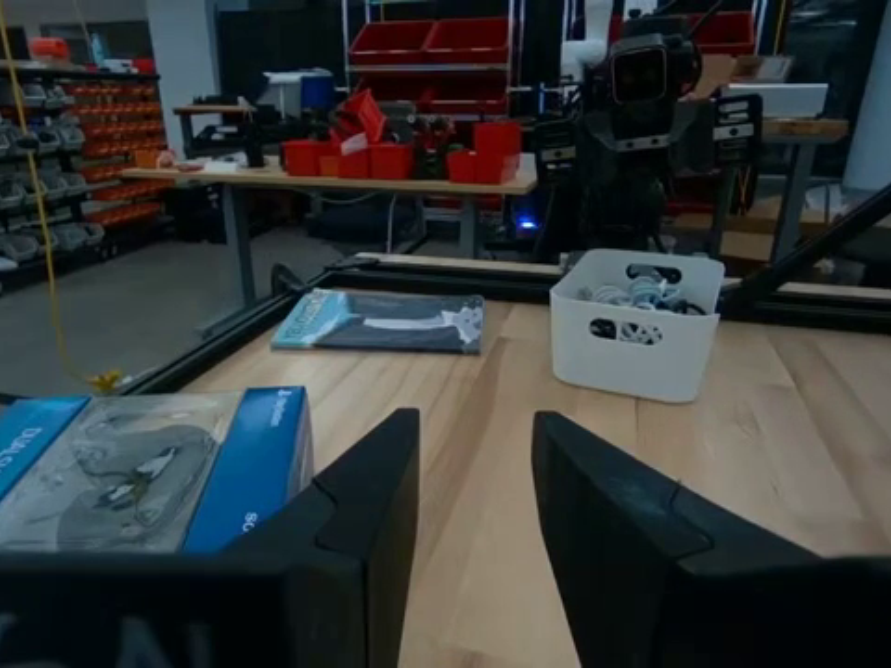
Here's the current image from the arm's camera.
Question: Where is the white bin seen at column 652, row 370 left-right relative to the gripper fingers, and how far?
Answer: Right by 17.0 cm.

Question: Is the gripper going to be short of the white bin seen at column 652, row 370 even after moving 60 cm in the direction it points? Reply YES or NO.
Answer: NO.

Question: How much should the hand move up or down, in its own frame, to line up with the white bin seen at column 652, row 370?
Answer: Down by 13.6 cm.

